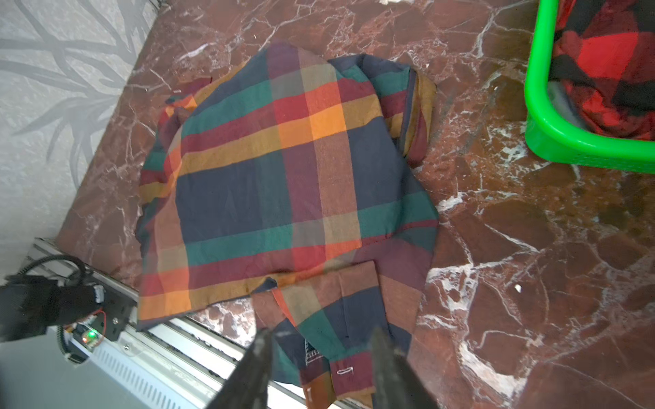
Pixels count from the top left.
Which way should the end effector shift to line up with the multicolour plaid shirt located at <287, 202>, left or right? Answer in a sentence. Compared with the jaws, the multicolour plaid shirt located at <287, 202> is off to the left.
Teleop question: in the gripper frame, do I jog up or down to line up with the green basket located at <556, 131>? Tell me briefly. Go up.
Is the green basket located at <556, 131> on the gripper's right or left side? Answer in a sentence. To center on the green basket located at <556, 131>, the arm must translate right.
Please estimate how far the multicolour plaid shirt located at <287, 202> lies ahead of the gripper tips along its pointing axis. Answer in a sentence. The remaining forward travel before the fingers are even with the multicolour plaid shirt located at <287, 202> is 0.258 m.
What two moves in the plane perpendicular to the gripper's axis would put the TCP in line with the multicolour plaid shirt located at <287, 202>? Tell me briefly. It's 0.045 m to the left and 0.067 m down.
